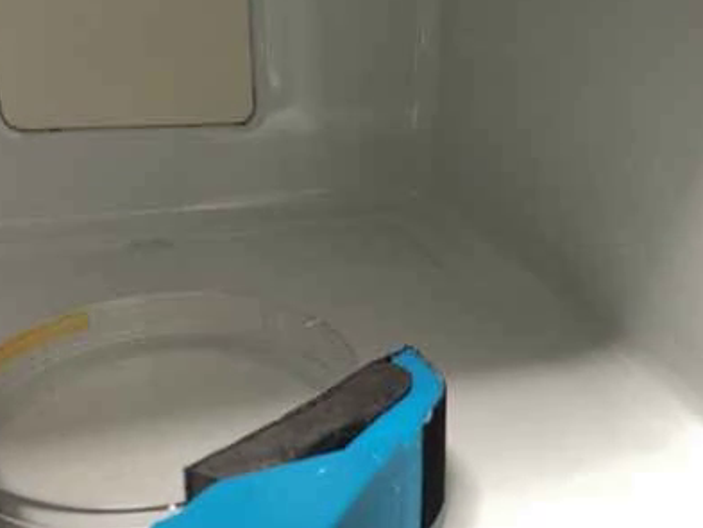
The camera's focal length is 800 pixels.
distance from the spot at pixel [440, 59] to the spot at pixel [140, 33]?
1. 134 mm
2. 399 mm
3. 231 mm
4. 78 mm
1
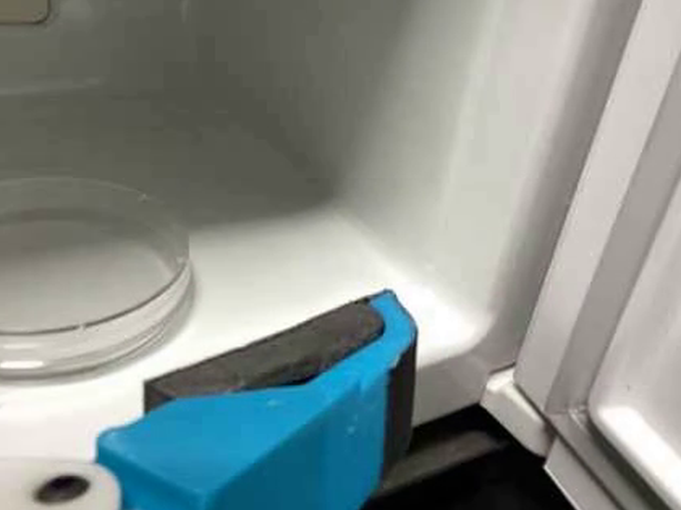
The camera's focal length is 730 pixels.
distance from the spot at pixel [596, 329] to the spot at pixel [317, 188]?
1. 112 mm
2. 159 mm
2
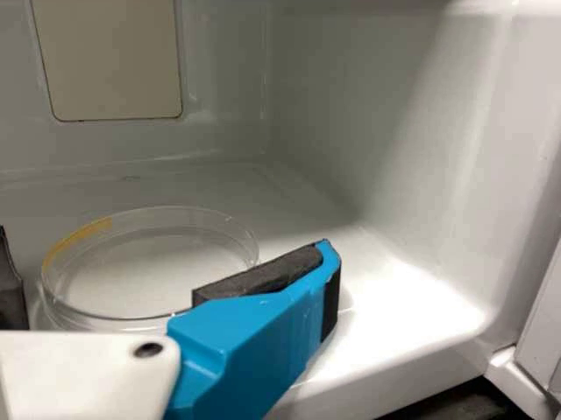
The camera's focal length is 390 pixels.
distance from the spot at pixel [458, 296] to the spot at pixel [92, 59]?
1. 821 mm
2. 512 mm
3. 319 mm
3
